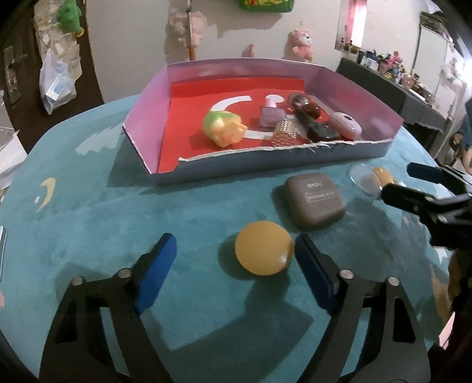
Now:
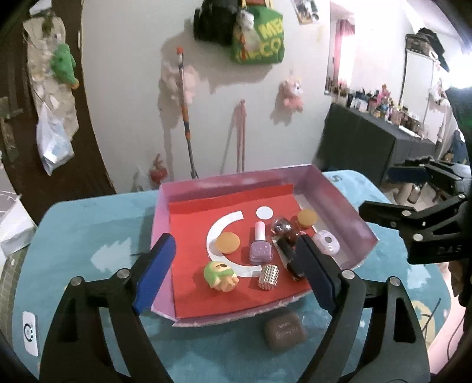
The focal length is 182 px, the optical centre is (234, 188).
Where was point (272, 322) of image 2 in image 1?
[296, 181]
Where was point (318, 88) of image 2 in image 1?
[328, 42]
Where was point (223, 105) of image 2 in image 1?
[231, 48]
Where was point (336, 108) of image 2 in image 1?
[346, 63]
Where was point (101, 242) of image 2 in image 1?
[90, 133]
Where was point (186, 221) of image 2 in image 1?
[188, 101]
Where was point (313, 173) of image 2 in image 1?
[326, 73]
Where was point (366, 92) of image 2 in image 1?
[378, 53]
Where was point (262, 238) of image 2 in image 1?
[274, 106]
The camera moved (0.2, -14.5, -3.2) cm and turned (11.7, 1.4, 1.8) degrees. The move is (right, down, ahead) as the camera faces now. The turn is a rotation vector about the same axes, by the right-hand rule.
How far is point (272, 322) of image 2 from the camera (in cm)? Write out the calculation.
Same point in image 1: (296, 181)
Lens distortion: too large to triangulate
Estimated depth ~ 17.6 cm
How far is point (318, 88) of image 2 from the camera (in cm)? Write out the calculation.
Same point in image 1: (328, 42)
Lens distortion: too large to triangulate
Estimated depth ~ 115.8 cm
